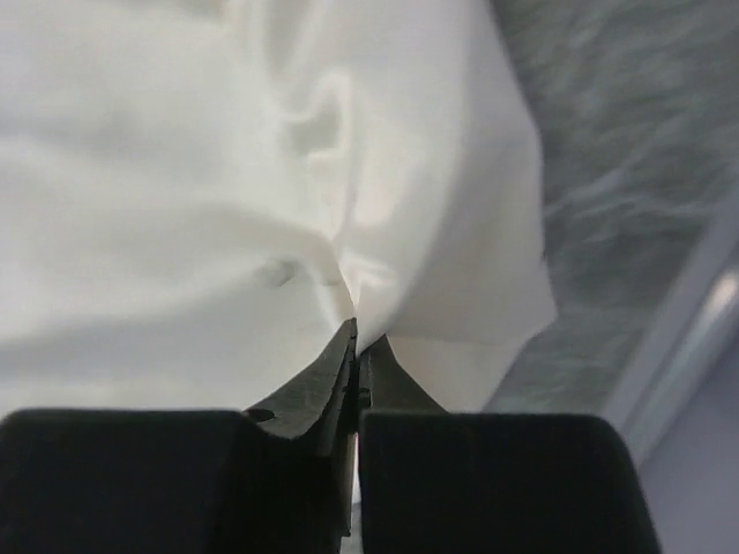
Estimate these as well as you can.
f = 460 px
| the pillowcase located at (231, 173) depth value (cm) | 15.8 |
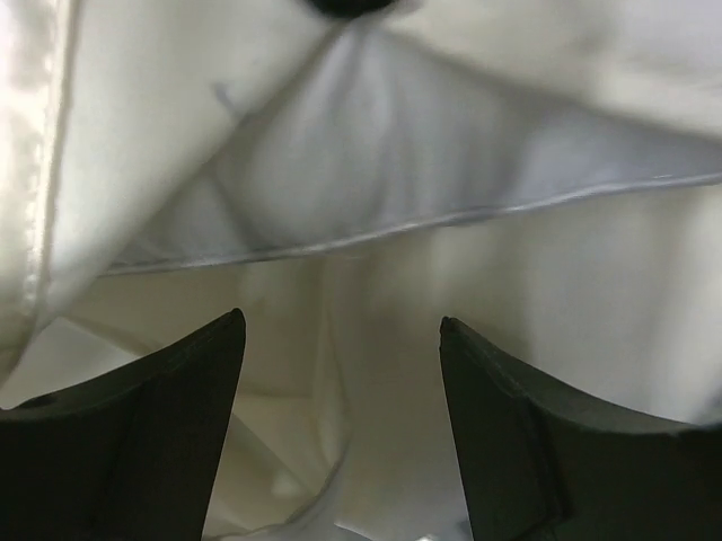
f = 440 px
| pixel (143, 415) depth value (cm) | 8.1 |
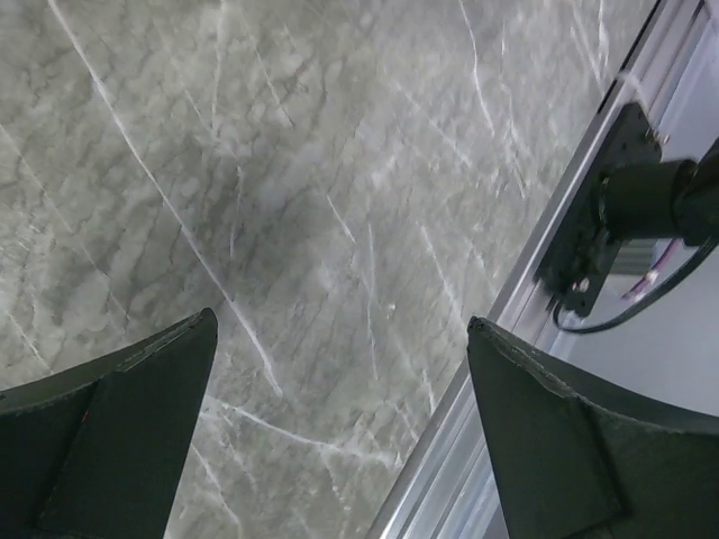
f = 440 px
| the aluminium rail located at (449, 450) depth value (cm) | 30.1 |
